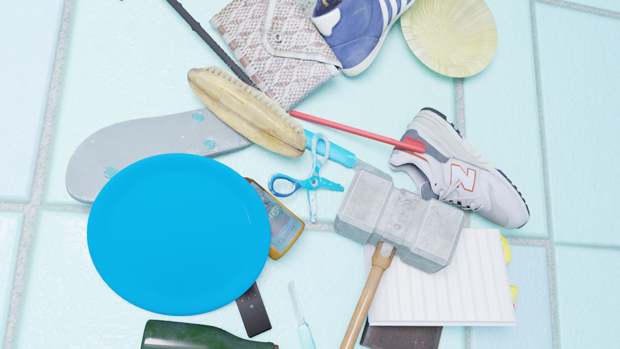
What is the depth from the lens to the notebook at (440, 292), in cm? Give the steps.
Edge pixels: (369, 307), (514, 307)
Real size across the view: about 21.3 cm
Size in pixels = 514 - 369 = 145 px
Focal length: about 440 px
Depth = focal length * real size / size in pixels = 440 * 21.3 / 145 = 64.6 cm
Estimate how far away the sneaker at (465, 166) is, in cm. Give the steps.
Edge pixels: (409, 123), (517, 228)
Real size across the view: about 23.7 cm
Size in pixels = sqrt((517 - 409)^2 + (228 - 123)^2) = 151 px
Depth = focal length * real size / size in pixels = 440 * 23.7 / 151 = 69.1 cm
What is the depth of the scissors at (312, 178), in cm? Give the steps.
Edge pixels: (325, 135), (272, 194)
Real size across the view: about 11.6 cm
Size in pixels = sqrt((325 - 272)^2 + (194 - 135)^2) = 79 px
Depth = focal length * real size / size in pixels = 440 * 11.6 / 79 = 64.6 cm
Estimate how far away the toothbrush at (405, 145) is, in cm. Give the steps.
Edge pixels: (289, 113), (425, 148)
Real size across the view: about 21.3 cm
Size in pixels = sqrt((425 - 289)^2 + (148 - 113)^2) = 140 px
Depth = focal length * real size / size in pixels = 440 * 21.3 / 140 = 66.9 cm
